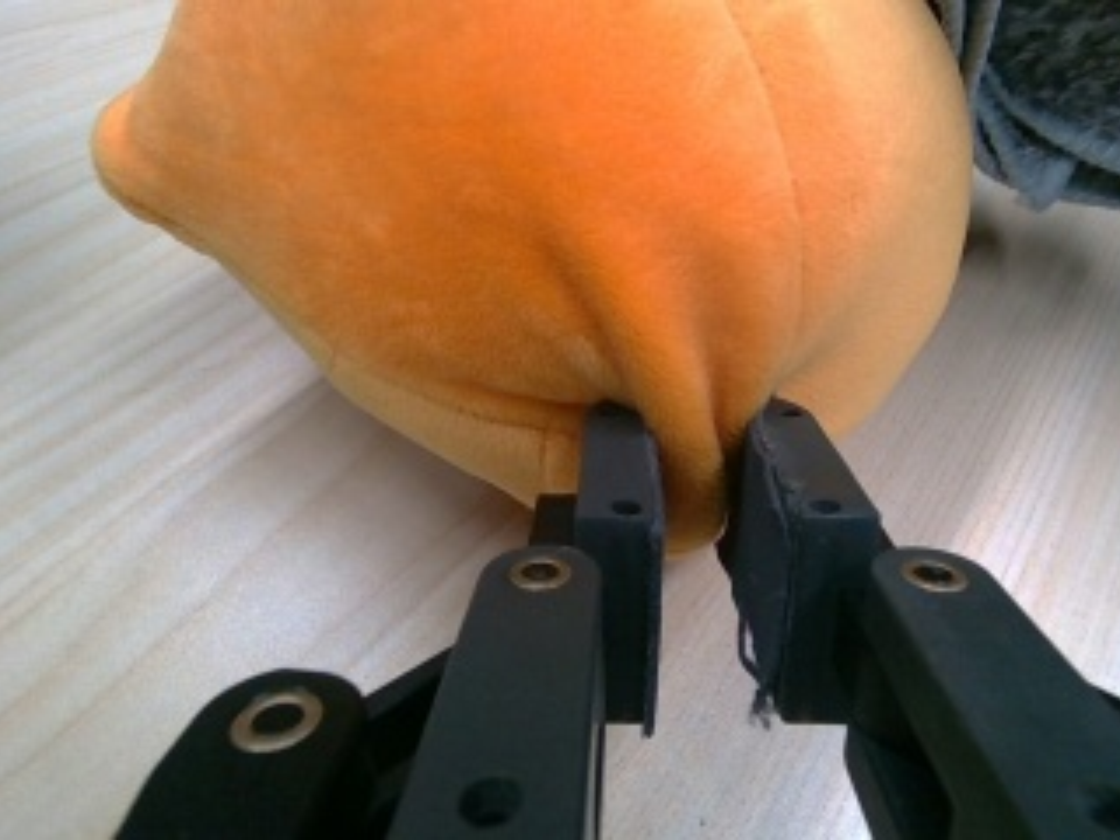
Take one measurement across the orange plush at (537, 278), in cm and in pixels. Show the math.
Actual span ≈ 10.6 cm
Edges: (239, 278), (953, 278)
Span in pixels = 953 - 239 = 714 px
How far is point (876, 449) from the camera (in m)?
0.172
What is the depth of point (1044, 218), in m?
0.239
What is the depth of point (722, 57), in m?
0.082
